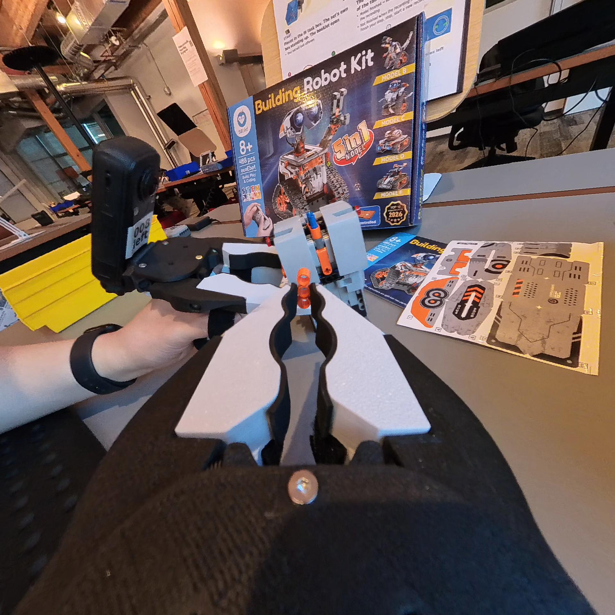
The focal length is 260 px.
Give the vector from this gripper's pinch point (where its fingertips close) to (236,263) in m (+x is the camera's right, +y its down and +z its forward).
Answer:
(-0.065, -0.029, 0.091)

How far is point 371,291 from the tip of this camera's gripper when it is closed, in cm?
15.9

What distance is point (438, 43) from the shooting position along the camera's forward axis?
33.4cm

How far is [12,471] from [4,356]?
0.325 ft

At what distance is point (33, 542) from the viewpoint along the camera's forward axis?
0.164 meters

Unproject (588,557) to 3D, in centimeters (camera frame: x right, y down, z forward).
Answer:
(12.0, 10.7, 11.0)

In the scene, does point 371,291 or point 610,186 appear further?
point 610,186

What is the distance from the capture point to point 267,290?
0.201m

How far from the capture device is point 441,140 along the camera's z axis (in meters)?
3.741

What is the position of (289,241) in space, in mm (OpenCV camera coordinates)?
(-13, -48, 191)

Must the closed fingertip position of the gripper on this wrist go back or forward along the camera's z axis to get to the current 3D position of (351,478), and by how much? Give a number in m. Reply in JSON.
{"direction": "back", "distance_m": 0.102}

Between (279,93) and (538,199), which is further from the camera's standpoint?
(279,93)

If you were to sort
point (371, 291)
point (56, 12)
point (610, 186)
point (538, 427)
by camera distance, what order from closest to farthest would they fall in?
point (538, 427)
point (371, 291)
point (610, 186)
point (56, 12)

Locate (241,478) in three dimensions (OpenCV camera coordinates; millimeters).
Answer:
(-13, 34, 52)

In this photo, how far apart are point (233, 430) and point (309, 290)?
91 millimetres

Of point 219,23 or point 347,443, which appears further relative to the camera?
point 219,23

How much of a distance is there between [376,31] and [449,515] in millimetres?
539

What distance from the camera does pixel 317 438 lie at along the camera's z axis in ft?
0.601

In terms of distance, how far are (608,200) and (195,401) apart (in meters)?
0.468

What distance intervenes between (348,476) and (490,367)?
0.185 m

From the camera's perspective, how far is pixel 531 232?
296 mm

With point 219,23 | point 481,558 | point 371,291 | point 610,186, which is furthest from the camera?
point 219,23

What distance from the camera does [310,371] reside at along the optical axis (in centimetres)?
23.5

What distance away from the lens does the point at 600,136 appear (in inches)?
50.38

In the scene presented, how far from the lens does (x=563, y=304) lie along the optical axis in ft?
0.684

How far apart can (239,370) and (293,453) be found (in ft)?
0.427

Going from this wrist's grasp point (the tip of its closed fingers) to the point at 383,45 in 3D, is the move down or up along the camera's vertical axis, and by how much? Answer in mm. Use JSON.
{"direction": "up", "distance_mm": 297}
